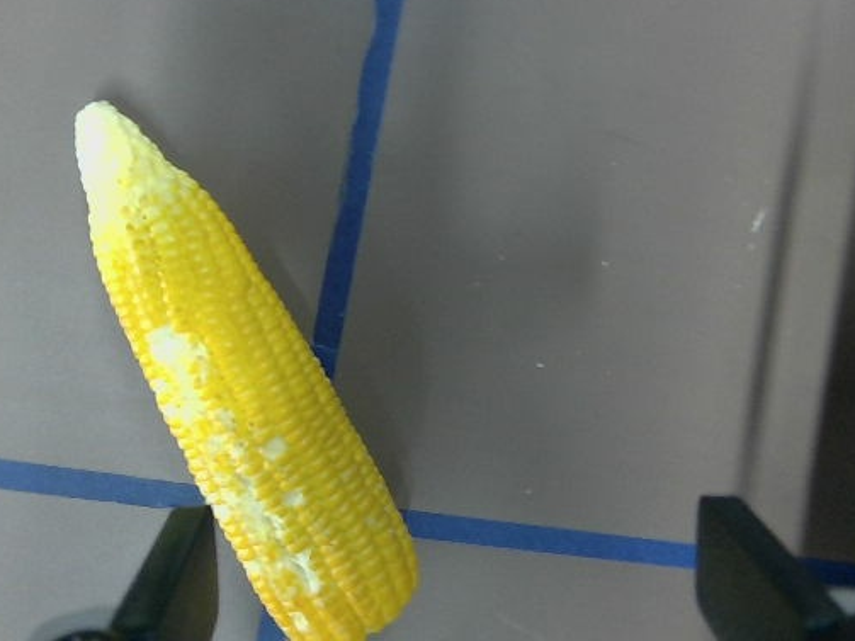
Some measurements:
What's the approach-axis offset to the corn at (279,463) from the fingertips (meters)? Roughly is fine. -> 0.07 m.
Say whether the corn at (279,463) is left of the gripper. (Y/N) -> Y.
